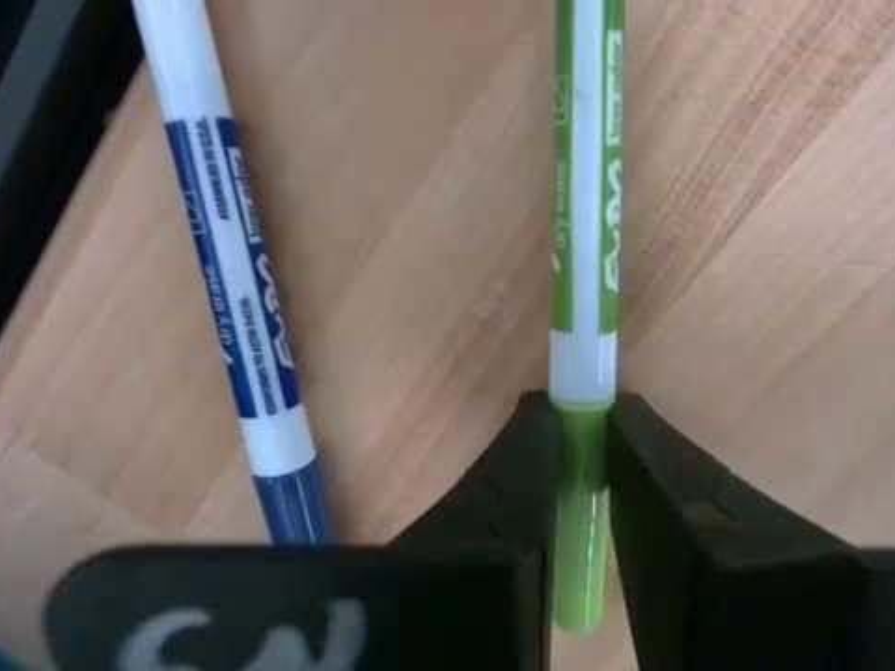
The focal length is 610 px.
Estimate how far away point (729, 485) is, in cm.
7.3
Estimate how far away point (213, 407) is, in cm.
11.3
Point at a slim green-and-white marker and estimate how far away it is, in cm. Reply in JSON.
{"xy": [586, 243], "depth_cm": 9.2}
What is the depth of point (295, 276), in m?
0.105
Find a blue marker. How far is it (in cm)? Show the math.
Pixel: (185, 58)
Opposite edges: (204, 277), (267, 261)
Size in pixels = sqrt((267 - 204)^2 + (277 - 261)^2) = 65 px
Physical size ≈ 1.0 cm
Depth = focal length * physical size / size in pixels = 610 * 1.0 / 65 = 9.4 cm
